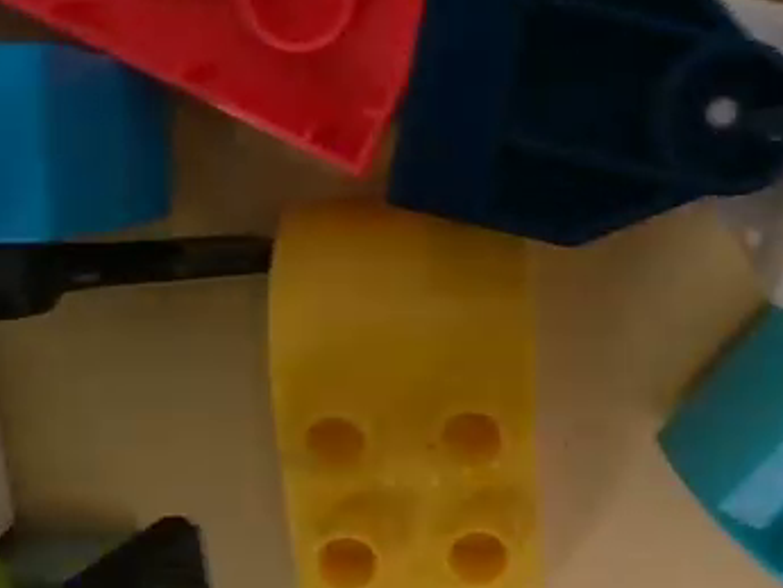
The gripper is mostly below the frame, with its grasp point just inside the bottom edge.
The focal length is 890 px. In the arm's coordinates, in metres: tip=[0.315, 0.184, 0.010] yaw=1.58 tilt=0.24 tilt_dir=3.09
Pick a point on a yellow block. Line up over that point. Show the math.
Yellow block: pixel (411, 434)
Spot straight below the gripper: (521, 490)
Error right in the image: about -0.013 m
Error up in the image: about 0.008 m
Image right, in the arm's axes = (cos(yaw), sin(yaw)) = (cos(1.58), sin(1.58)) = (-0.009, 1.000)
Image up, in the arm's axes = (-sin(yaw), cos(yaw)) = (-1.000, -0.009)
Move = error right * image right + error up * image up = -0.013 * (-0.009, 1.000) + 0.008 * (-1.000, -0.009) = (-0.008, -0.013) m
Goal = tip + move = (0.315, 0.184) + (-0.008, -0.013) = (0.307, 0.171) m
Distance to move = sqrt((-0.008)^2 + (-0.013)^2) = 0.015 m
Lined up before moving (within 0.02 m)? 0.015 < 0.02, so yes
